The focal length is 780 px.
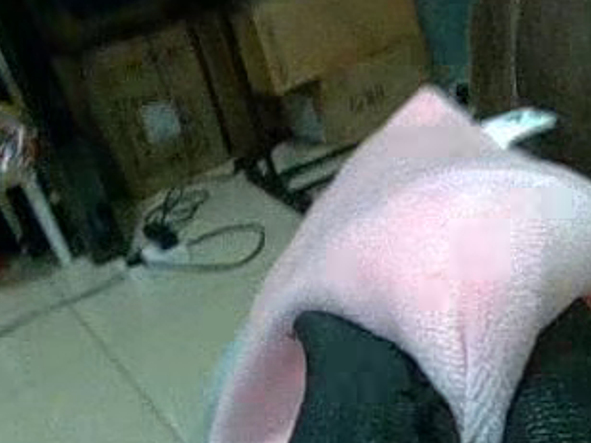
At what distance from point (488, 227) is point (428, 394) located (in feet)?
0.07

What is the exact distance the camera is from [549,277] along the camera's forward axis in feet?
0.24

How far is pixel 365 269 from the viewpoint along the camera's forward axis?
80 mm

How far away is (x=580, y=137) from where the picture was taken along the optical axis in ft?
2.04

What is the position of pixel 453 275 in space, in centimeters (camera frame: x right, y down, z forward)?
(1.5, 0.5, 7.3)

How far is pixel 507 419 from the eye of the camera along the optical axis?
0.06 meters

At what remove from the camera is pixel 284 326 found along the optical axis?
3.91 inches

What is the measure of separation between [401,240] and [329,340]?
0.01 metres

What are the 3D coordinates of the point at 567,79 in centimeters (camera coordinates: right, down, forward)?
(21.9, -11.4, 61.0)

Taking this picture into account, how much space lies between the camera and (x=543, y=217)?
3.09 inches

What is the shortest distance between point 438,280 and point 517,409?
0.048 feet

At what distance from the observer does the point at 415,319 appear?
7.1 cm

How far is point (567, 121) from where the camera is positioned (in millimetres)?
619

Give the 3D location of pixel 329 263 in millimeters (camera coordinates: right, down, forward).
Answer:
(4, 5, 87)

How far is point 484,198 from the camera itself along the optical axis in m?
0.08

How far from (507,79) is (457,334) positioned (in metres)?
0.60

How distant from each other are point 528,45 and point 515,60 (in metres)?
0.02
